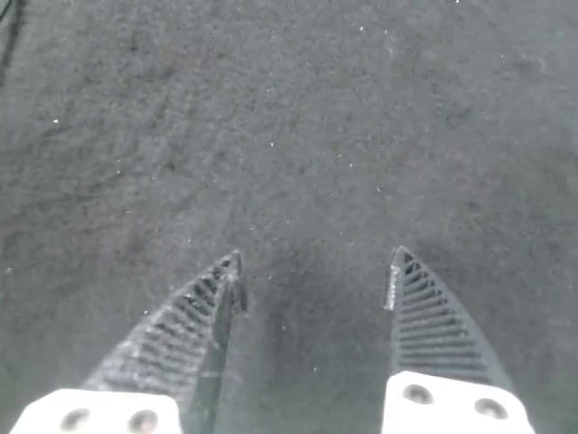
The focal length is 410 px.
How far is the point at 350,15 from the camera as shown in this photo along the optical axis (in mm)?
180

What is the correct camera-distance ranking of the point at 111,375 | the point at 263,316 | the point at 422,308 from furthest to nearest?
the point at 263,316 → the point at 422,308 → the point at 111,375

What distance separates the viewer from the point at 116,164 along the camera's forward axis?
15.9 centimetres

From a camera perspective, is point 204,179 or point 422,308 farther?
point 204,179

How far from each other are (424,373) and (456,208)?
9.2 cm

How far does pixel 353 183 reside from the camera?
16.2cm

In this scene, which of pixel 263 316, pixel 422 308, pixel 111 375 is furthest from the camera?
pixel 263 316

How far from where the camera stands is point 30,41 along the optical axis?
0.555 feet

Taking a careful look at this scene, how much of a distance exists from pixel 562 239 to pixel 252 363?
12.9 cm

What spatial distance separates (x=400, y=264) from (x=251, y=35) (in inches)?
4.53

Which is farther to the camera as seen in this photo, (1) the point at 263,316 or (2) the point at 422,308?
(1) the point at 263,316

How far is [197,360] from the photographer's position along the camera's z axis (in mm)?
88

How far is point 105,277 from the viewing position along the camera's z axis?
0.149 meters

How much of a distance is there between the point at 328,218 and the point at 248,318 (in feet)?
0.157

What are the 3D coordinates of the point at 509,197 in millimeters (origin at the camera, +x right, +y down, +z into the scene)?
(90, -5, 165)

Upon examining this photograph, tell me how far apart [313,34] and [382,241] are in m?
0.093

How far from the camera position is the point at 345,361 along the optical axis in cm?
14.7

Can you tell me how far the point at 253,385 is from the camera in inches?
5.64

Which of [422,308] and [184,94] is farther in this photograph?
[184,94]

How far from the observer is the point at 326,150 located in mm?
165

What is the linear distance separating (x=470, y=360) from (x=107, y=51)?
6.68 inches

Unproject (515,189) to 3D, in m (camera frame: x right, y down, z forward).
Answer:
(0.093, -0.008, 0.166)

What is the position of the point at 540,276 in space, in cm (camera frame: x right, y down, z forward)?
(9.9, 2.5, 15.8)
